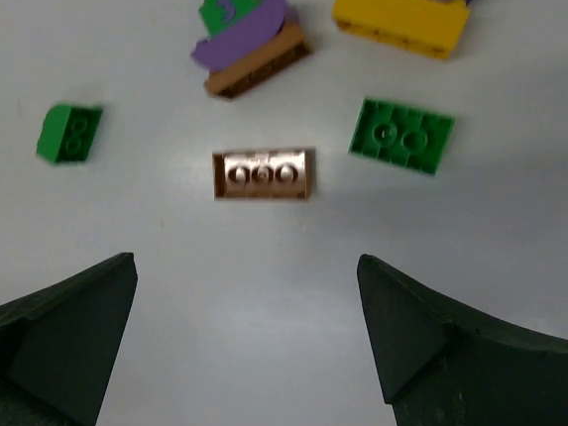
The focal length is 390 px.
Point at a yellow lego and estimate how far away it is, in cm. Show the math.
Location: (408, 21)
Edges: (334, 5), (462, 30)
Apparent size = √((462 − 334)² + (30 − 5)²) = 130 px
True size ≈ 6.3 cm
Distance from the camera = focal length × true size / apparent size = 390 × 6.3 / 130 = 18.9 cm
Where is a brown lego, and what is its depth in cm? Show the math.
Location: (287, 48)
Edges: (207, 92), (304, 35)
Apparent size = √((304 − 207)² + (92 − 35)²) = 113 px
True size ≈ 6.4 cm
Distance from the camera = focal length × true size / apparent size = 390 × 6.4 / 113 = 22.1 cm
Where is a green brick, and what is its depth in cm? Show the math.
Location: (404, 137)
Edges: (358, 122), (444, 147)
Apparent size = √((444 − 358)² + (147 − 122)²) = 90 px
True size ≈ 4.7 cm
Distance from the camera = focal length × true size / apparent size = 390 × 4.7 / 90 = 20.4 cm
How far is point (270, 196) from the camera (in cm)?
25.2
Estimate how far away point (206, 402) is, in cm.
30.9
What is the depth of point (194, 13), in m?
0.257
